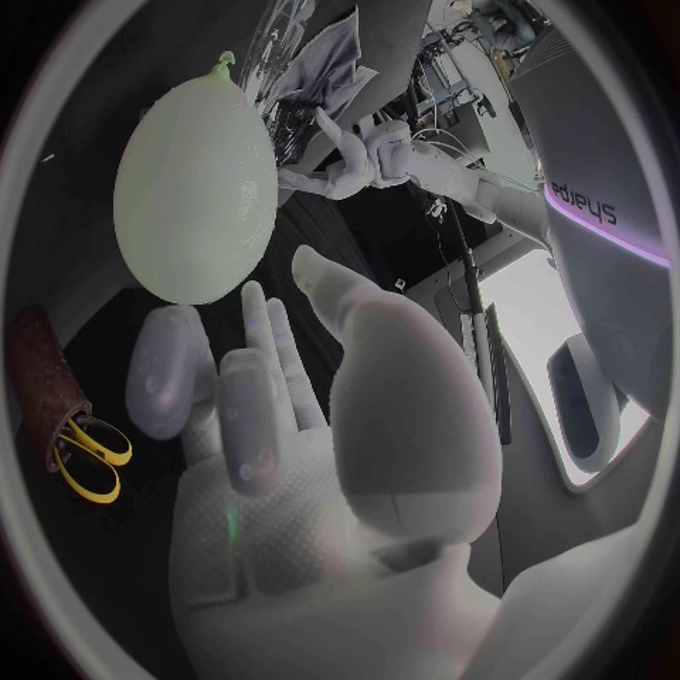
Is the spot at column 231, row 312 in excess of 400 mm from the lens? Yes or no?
yes

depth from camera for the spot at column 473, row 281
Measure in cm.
Its depth is about 58.7 cm.

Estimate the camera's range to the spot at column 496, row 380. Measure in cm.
The depth is 46.0 cm.

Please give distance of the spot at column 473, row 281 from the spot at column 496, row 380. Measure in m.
About 0.304 m apart.

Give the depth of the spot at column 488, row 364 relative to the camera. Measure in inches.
It's about 19.3 in away.

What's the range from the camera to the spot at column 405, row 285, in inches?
112.0 in, roughly.

